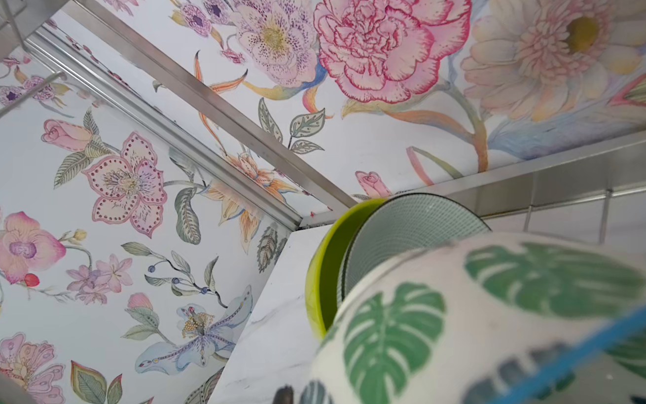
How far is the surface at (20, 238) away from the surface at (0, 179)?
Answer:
The distance is about 0.09 metres.
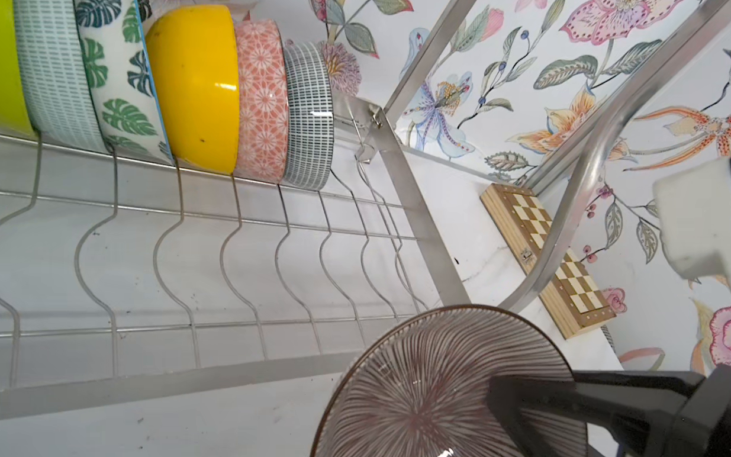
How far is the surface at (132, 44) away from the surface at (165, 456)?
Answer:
The distance is about 0.22 metres.
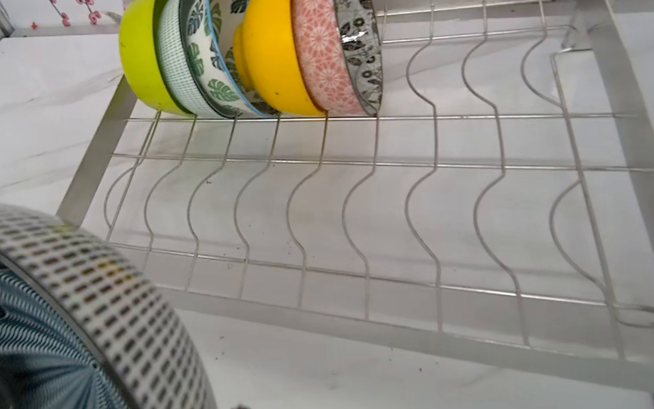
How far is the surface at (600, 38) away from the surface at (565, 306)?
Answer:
The distance is about 0.17 metres.
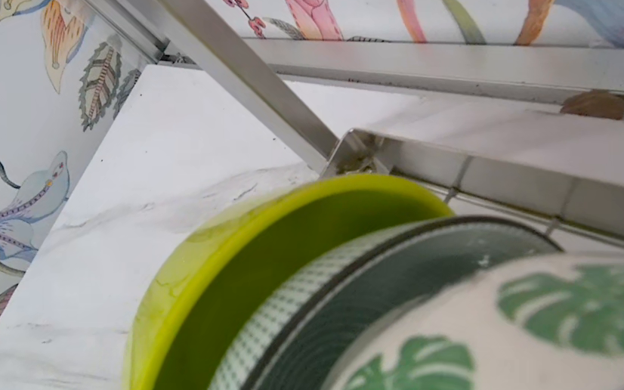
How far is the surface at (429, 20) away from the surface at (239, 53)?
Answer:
The distance is about 0.17 metres.
